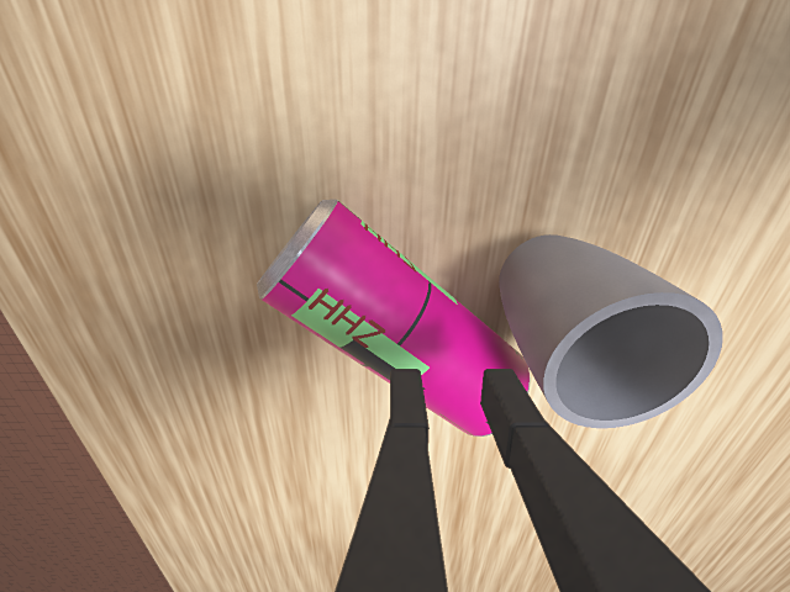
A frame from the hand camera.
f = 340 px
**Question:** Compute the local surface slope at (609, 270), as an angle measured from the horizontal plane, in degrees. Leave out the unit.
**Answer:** 89

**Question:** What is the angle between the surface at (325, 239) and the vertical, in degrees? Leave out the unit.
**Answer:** 47

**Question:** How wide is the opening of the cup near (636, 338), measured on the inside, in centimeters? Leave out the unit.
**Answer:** 5

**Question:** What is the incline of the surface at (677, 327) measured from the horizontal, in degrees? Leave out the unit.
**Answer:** 89

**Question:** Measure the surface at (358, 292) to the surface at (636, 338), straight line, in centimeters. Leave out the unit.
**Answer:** 12

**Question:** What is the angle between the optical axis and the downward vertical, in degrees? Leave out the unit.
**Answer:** 29

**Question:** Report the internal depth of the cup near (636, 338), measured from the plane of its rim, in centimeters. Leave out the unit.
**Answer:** 7

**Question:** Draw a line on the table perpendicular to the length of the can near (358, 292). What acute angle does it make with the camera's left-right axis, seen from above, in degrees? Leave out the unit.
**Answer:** 45

